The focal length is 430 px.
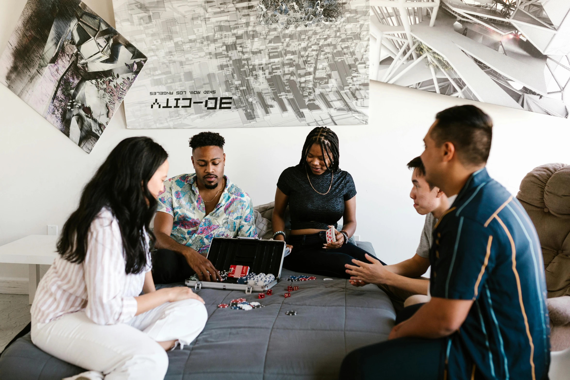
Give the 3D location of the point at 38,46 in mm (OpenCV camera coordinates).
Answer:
(-1811, -1051, 3160)

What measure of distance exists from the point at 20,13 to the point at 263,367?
10.4ft

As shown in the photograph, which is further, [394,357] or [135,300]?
[135,300]

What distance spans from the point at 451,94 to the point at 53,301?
8.22ft

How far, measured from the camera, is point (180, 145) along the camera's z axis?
3.18 metres

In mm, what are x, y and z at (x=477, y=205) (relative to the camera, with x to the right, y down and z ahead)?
(485, 38, 1085)

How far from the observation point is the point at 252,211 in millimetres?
2637

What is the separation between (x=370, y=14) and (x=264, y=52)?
75 centimetres

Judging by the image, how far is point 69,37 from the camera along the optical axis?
3.14 meters

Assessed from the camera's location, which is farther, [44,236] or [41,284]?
[44,236]

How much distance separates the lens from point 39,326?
4.69ft

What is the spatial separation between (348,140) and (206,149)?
1022mm

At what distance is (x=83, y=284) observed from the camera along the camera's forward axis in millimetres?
1420

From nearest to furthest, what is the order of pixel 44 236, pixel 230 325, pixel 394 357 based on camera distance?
pixel 394 357 → pixel 230 325 → pixel 44 236

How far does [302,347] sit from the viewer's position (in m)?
1.49

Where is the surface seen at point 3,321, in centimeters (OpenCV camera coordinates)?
(-179, 84, 274)

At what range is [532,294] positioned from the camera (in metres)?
1.10

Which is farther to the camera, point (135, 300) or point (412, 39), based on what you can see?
point (412, 39)

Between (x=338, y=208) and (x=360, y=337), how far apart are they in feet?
3.92

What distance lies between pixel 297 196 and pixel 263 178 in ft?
1.69

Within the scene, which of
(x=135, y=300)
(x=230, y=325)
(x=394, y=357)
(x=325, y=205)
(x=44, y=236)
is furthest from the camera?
(x=44, y=236)

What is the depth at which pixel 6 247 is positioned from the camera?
2861 mm

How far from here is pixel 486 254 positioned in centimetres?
105
